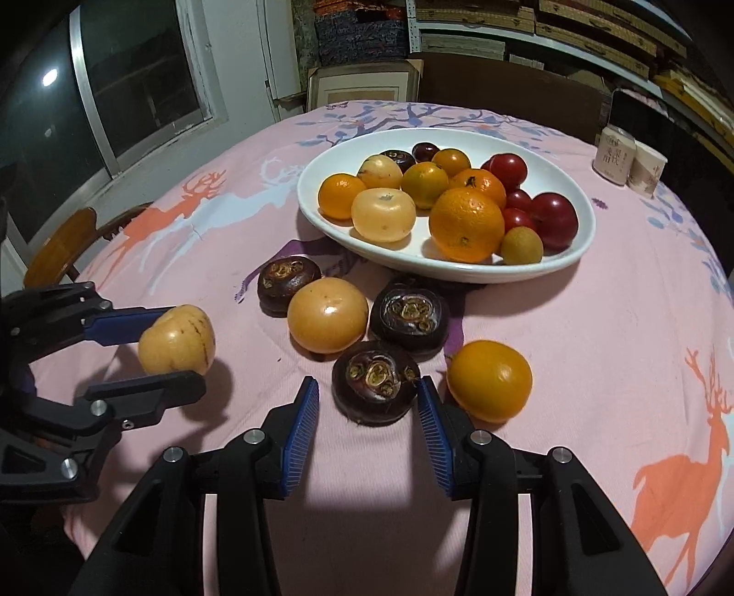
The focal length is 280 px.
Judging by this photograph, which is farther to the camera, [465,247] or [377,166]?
[377,166]

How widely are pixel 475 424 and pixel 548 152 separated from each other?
0.44m

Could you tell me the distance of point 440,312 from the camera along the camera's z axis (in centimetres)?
14.5

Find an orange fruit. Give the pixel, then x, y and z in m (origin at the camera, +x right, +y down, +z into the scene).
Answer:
[488,378], at (0.050, 0.027, 0.109)

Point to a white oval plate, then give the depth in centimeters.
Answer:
(583, 247), 14.0 centimeters

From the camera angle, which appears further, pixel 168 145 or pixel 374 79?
pixel 374 79

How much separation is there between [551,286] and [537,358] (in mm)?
62

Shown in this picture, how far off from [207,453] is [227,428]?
63mm

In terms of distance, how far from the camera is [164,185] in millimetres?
916

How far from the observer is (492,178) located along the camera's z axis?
0.17 meters

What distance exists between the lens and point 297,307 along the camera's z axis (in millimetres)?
145

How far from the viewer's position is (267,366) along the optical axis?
15.1 centimetres

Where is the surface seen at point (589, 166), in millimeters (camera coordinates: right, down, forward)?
(364, -242, 312)

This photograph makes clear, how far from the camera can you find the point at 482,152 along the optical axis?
0.886ft

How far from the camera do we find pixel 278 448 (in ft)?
0.25

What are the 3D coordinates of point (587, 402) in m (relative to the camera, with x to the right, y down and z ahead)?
(0.122, 0.050, 0.117)

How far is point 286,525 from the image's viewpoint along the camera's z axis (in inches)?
3.88

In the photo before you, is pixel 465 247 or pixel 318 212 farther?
pixel 318 212

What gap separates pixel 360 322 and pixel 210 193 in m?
0.30

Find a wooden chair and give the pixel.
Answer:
[60, 247]

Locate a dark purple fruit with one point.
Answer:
[376,380]
